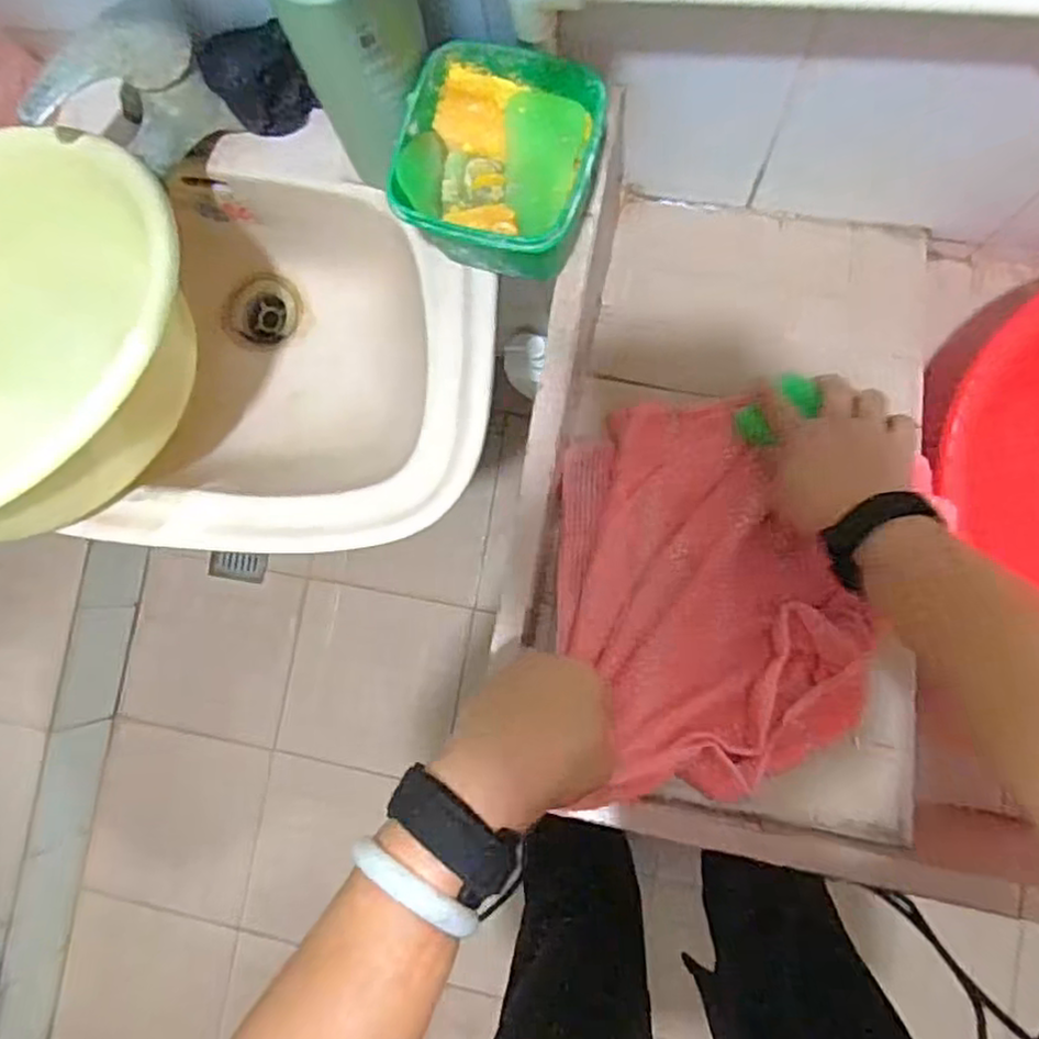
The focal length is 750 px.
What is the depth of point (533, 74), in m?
0.431
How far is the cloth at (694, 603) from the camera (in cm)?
52.6
